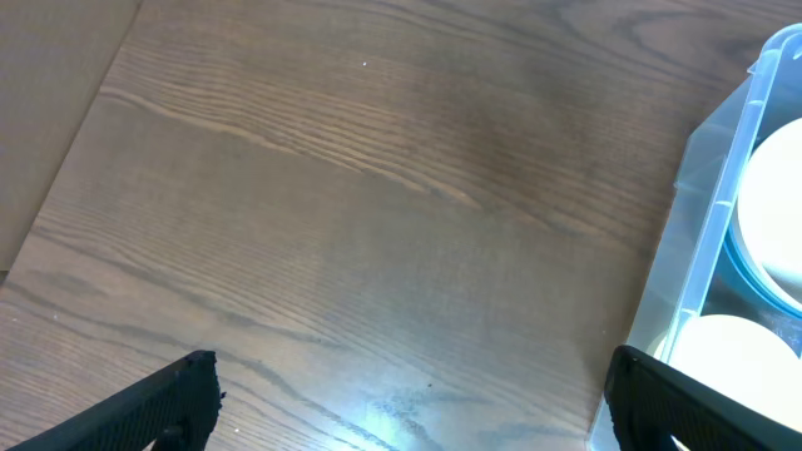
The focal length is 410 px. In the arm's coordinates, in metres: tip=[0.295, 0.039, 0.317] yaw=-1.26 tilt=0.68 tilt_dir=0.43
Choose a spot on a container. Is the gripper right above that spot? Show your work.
Container: pixel (694, 286)
Going straight down, the gripper lands at: (432, 329)
Gap right in the picture ≈ 0.175 m
Gap up in the picture ≈ 0.033 m
Picture right, in the arm's axes = (cos(yaw), sin(yaw)) = (cos(-1.26), sin(-1.26)) = (0.306, -0.952)
Picture up, in the arm's axes = (-sin(yaw), cos(yaw)) = (0.952, 0.306)
Move = gap right * picture right + gap up * picture up = 0.175 * (0.306, -0.952) + 0.033 * (0.952, 0.306) = (0.085, -0.157) m
Goal = tip + move = (0.295, 0.039) + (0.085, -0.157) = (0.380, -0.118) m
Length of the move = sqrt(0.085^2 + (-0.157)^2) = 0.179 m
Lined up (within 0.02 m)? 0.179 >= 0.02, so no
